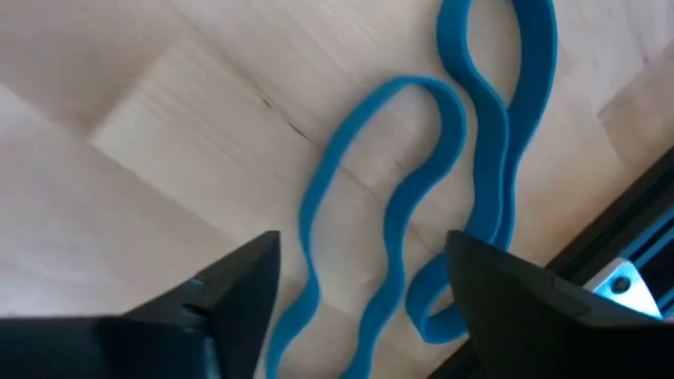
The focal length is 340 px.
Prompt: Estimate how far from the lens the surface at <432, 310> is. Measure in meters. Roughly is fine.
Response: 0.16m

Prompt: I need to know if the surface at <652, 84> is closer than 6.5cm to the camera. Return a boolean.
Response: False

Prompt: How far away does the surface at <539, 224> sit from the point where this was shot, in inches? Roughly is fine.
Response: 6in

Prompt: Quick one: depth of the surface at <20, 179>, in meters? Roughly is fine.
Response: 0.11m

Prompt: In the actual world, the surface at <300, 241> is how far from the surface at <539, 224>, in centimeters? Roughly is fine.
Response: 11cm

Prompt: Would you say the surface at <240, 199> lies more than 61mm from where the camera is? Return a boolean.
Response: True

